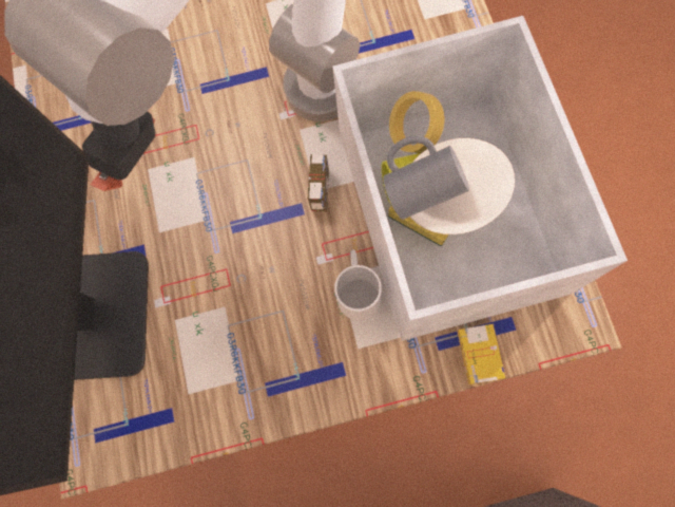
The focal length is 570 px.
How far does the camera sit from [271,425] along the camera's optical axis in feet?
3.097

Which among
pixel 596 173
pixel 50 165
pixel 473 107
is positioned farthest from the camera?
pixel 596 173

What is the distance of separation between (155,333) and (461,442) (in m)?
1.014

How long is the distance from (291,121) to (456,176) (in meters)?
0.423

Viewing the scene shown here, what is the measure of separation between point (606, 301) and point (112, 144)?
152.9 cm

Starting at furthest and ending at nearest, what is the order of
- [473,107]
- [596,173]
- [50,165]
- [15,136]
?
[596,173], [473,107], [50,165], [15,136]

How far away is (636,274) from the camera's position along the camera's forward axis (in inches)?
68.71

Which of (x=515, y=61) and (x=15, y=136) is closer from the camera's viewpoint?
(x=15, y=136)

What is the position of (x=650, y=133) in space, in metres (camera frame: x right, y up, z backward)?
(1.016, 0.389, -1.866)

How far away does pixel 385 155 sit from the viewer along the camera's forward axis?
1059 millimetres

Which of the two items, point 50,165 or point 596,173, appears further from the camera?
point 596,173

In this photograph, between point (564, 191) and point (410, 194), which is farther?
point (564, 191)

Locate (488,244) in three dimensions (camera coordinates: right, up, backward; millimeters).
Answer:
(264, 16, -1003)

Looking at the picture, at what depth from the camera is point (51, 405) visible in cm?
82.8

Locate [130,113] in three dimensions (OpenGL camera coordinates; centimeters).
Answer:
(-21.0, 14.1, -58.1)

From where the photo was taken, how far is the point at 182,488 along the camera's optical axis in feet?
5.415

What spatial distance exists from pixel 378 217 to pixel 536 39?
149.9 centimetres

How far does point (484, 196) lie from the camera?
0.857 meters

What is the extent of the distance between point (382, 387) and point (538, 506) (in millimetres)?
754

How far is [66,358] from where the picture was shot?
0.880m

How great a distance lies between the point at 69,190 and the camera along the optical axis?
0.922 meters

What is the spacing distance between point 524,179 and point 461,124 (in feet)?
0.515

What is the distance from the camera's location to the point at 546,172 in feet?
3.007
